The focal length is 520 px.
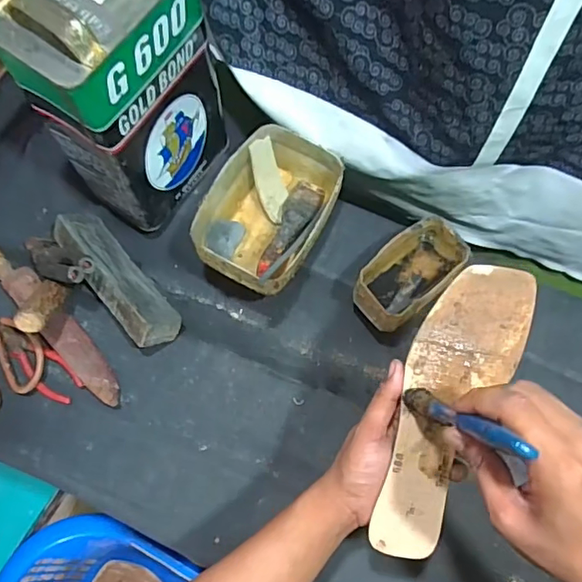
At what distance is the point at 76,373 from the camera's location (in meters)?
0.580

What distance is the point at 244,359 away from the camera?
61.5cm

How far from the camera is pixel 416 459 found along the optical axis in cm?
40.6

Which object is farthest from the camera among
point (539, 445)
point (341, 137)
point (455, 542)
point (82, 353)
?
point (341, 137)

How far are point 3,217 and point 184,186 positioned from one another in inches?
9.61

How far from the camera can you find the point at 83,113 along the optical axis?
1.603ft

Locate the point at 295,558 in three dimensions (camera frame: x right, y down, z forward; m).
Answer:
(0.003, 0.215, 0.384)

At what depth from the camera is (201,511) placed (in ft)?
1.760

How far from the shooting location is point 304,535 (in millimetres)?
393

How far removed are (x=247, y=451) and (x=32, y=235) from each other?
39.9 centimetres

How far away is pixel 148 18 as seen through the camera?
0.481 m

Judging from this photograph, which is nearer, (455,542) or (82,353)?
(455,542)

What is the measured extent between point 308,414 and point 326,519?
0.188 meters

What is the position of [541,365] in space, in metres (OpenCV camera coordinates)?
(0.301, 0.091, 0.605)

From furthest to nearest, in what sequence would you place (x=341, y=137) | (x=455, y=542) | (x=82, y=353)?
(x=341, y=137)
(x=82, y=353)
(x=455, y=542)

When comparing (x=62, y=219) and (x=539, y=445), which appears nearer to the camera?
(x=539, y=445)

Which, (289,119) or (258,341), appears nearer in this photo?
(258,341)

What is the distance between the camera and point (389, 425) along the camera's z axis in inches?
16.19

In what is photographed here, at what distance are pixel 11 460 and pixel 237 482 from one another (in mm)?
254

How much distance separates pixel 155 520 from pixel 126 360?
188 millimetres

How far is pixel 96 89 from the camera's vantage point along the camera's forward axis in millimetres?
474

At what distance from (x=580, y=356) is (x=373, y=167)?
40.5 centimetres

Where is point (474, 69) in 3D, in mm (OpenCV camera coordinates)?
(201, -235, 613)
